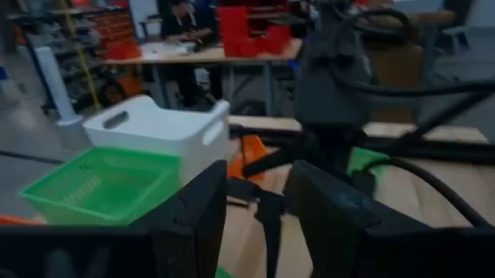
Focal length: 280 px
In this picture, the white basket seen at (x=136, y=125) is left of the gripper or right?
Left
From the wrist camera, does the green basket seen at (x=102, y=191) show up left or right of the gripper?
Left
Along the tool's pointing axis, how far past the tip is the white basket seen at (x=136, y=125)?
13.4 inches
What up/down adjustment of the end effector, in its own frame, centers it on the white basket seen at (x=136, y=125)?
Down by 4.0 inches
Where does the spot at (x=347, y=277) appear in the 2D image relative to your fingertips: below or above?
Below
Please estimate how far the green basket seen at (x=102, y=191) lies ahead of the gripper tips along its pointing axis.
9.4 inches
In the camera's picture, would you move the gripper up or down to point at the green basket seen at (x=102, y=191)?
Down
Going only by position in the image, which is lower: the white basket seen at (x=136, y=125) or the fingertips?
The fingertips
